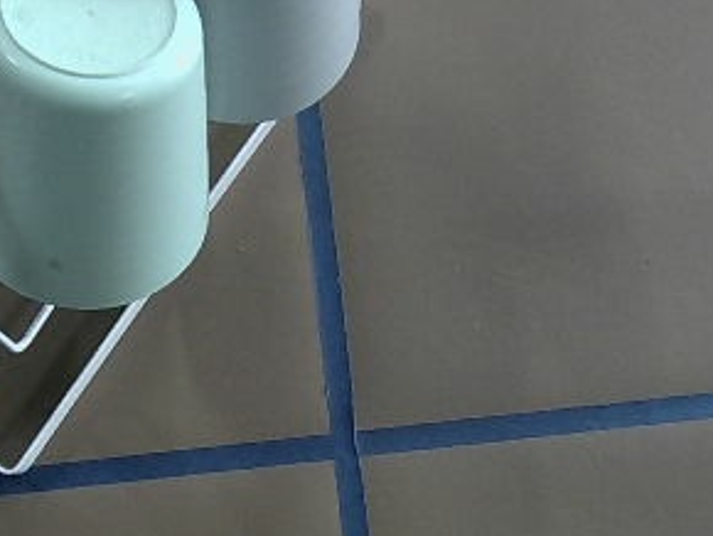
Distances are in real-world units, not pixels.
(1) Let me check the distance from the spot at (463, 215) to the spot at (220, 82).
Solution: 136 mm
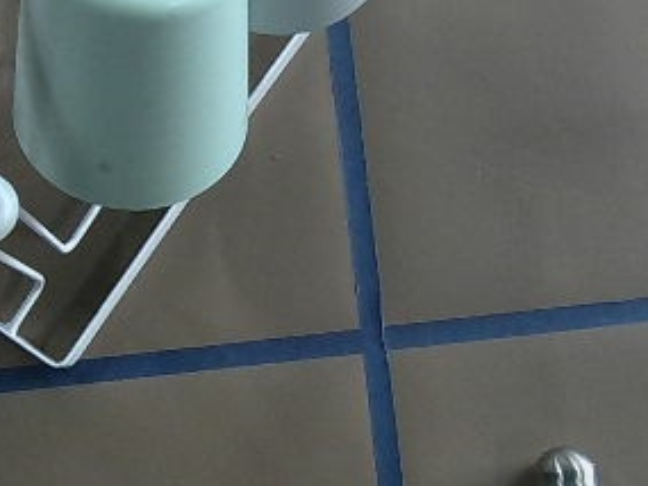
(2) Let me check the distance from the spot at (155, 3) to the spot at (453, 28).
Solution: 192 mm
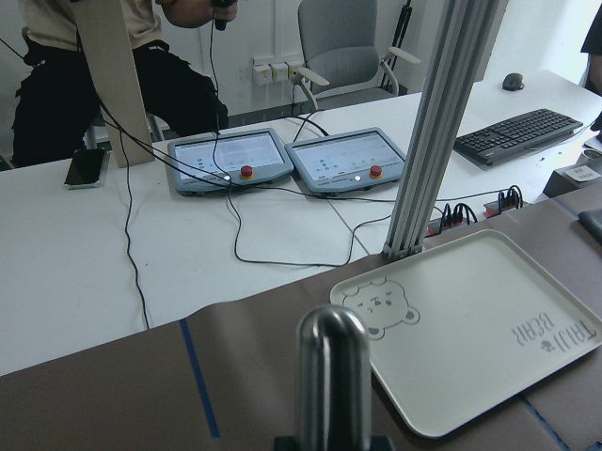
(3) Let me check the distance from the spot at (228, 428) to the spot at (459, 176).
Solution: 831 mm
